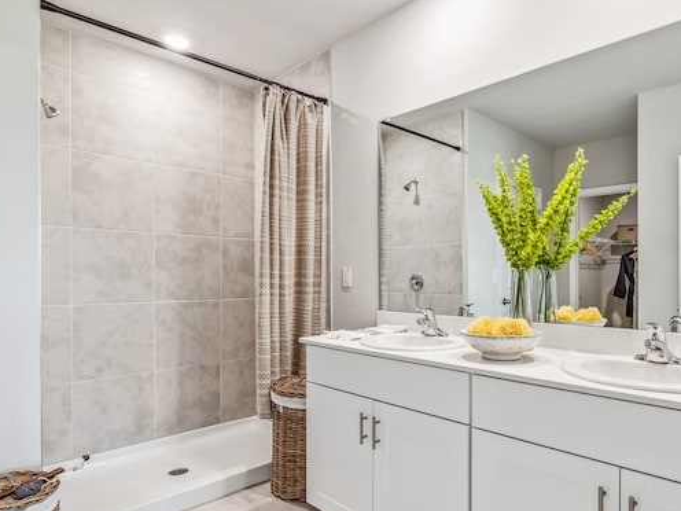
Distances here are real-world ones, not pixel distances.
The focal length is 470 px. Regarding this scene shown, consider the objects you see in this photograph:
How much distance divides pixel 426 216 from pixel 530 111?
672mm

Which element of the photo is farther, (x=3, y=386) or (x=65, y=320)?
(x=65, y=320)

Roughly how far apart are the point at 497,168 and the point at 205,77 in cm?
217

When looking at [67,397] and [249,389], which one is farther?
[249,389]

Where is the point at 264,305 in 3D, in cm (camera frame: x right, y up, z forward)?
(-42, -28, 268)

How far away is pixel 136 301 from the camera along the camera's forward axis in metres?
2.91

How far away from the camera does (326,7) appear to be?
8.07ft

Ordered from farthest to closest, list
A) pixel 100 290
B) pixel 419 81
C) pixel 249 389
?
pixel 249 389 → pixel 100 290 → pixel 419 81

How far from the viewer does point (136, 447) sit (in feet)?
9.33

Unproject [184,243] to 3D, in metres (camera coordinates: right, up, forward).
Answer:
(-0.98, 0.07, 3.09)

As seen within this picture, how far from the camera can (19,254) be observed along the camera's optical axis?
165 cm

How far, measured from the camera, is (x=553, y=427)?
3.96 ft

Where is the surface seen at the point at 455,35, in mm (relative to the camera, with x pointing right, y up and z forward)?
(528, 1007, 2136)

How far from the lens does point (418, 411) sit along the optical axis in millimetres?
1566

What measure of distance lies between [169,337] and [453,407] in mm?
2119

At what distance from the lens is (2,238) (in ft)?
5.31

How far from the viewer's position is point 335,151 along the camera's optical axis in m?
2.83

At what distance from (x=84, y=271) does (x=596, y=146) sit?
2.64 metres

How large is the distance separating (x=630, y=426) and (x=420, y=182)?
1501 mm

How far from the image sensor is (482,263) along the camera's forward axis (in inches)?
78.3

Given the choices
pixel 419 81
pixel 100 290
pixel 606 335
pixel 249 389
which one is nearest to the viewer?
pixel 606 335

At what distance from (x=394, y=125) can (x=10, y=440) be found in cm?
204

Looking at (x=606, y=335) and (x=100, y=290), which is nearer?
(x=606, y=335)
